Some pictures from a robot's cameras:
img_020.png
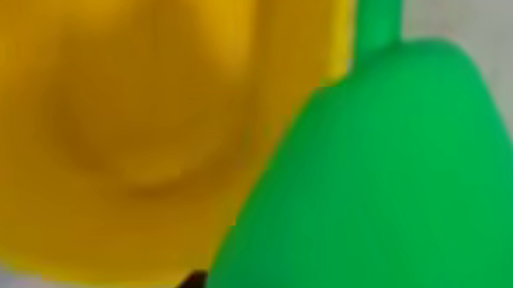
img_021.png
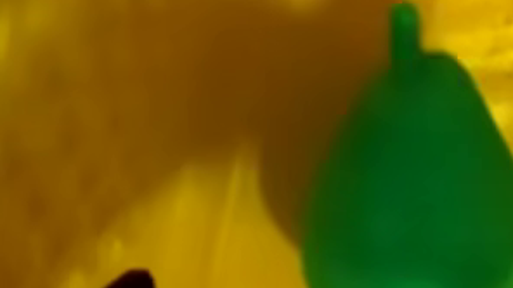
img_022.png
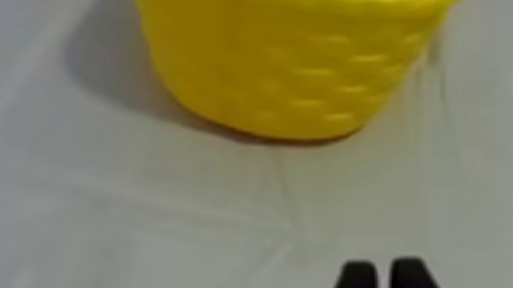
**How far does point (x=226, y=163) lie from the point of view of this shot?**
40.1cm

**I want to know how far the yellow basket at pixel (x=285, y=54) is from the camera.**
35.3cm

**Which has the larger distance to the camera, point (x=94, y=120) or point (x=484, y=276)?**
point (x=94, y=120)

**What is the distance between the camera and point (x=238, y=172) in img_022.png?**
39.8cm

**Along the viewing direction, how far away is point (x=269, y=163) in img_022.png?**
40.5cm

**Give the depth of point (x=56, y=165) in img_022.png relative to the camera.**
38.7cm

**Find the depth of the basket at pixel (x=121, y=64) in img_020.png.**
37.0cm

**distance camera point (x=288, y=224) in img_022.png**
37.4cm

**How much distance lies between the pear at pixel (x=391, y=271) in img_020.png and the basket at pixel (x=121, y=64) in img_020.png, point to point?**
29.3cm

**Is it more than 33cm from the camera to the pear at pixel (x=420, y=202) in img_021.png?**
nope

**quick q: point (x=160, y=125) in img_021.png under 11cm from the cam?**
nope

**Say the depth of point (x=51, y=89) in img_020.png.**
36.6cm

